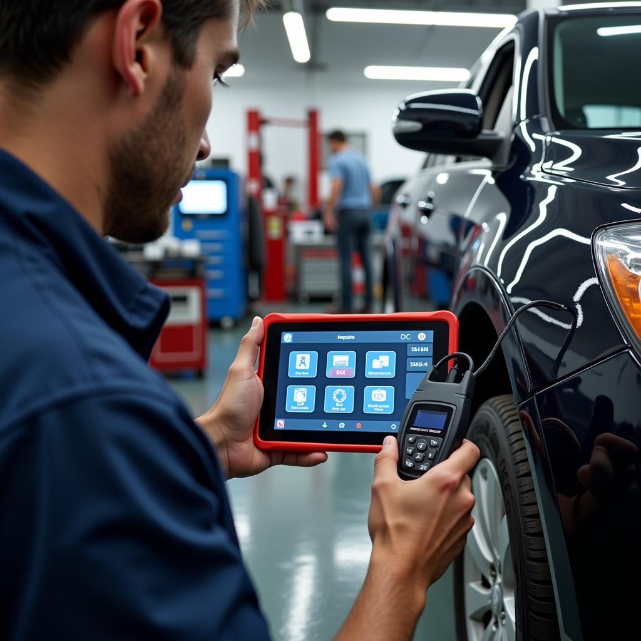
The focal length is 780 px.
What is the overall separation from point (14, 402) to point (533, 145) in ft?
4.02

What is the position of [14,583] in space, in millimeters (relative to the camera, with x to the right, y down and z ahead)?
(-181, 155, 458)

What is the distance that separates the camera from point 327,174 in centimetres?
1397

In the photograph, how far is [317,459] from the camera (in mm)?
1196

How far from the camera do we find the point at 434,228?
2020 millimetres

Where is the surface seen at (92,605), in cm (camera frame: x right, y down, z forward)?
(-13, 17, 45)

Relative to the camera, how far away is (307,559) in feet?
7.15

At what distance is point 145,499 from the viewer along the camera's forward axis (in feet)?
1.54

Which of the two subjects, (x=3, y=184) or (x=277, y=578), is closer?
(x=3, y=184)

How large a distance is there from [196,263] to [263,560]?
3.16 metres

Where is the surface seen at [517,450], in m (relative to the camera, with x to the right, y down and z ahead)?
(0.31, 0.20, 1.20)

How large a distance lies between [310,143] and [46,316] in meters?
11.9

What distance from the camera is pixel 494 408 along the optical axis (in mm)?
1321

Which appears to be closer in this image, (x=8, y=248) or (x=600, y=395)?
(x=8, y=248)

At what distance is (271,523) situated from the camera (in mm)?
2471

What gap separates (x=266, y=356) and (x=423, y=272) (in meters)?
1.03

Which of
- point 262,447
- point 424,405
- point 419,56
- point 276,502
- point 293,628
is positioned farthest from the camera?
point 419,56

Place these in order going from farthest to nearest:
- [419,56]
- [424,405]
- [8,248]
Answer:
[419,56], [424,405], [8,248]

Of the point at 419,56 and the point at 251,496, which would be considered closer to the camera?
the point at 251,496

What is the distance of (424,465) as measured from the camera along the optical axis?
846 mm

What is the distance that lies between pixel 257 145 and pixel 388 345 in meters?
9.52

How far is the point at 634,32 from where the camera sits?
185 cm

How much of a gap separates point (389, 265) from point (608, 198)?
192 cm
